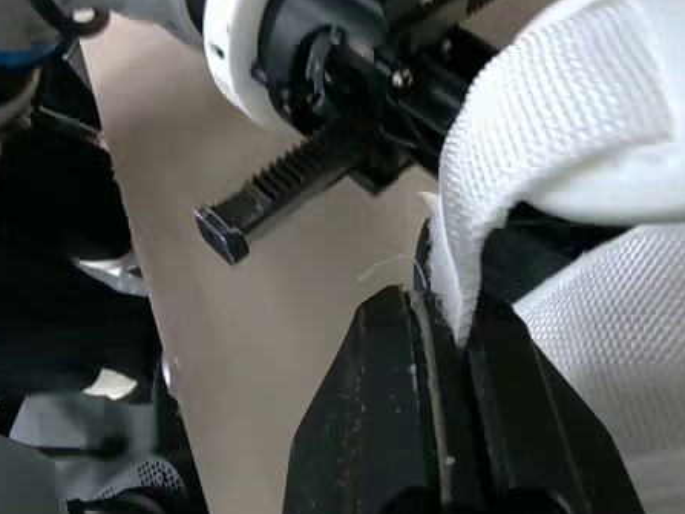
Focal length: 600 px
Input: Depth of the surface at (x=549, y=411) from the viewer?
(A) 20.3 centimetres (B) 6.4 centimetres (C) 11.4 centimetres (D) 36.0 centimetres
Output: B
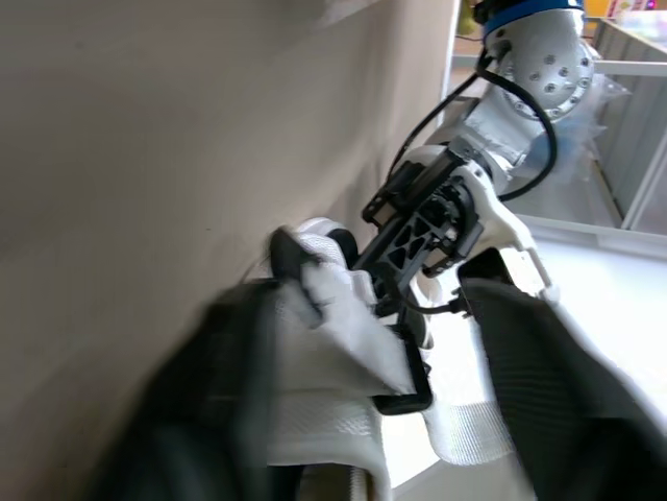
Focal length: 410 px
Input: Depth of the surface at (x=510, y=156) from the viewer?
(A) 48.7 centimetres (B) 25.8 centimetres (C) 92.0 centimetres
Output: B
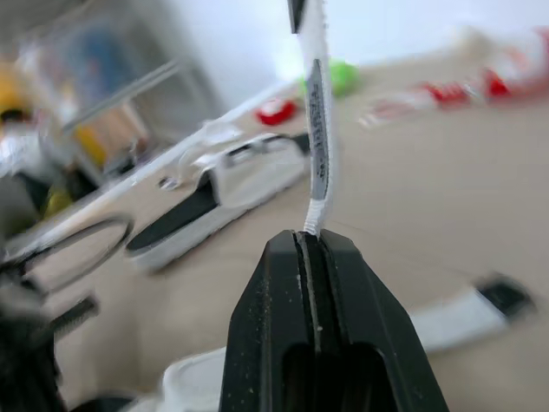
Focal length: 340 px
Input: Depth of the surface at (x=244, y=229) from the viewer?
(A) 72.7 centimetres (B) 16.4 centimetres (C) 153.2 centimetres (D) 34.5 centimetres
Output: D
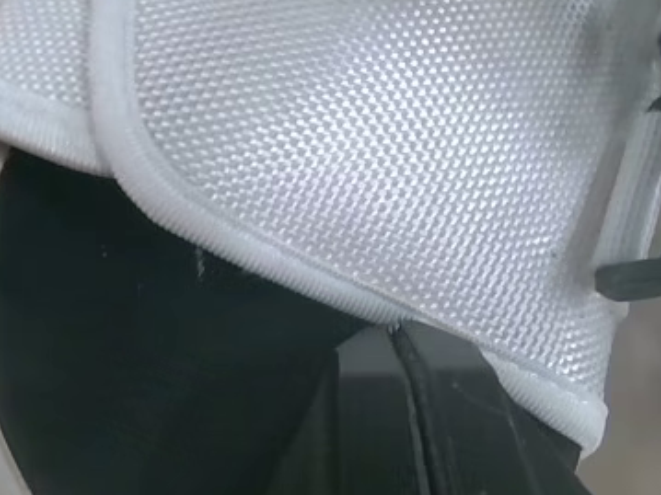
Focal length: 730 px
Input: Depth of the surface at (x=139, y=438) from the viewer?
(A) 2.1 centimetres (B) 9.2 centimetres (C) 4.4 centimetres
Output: B
